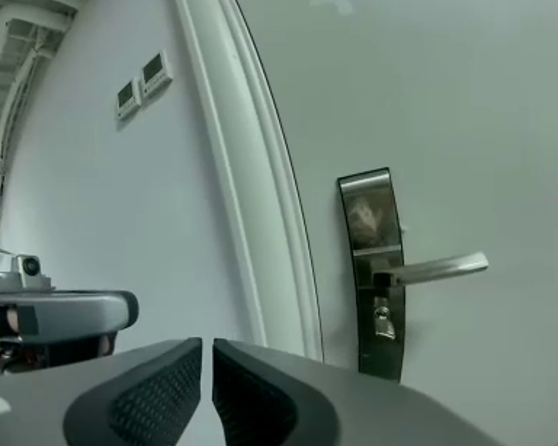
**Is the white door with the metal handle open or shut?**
shut

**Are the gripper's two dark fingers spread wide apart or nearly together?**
nearly together

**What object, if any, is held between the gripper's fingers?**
nothing

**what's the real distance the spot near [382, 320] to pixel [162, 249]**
44.1 cm

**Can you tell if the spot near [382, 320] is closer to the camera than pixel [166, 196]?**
yep

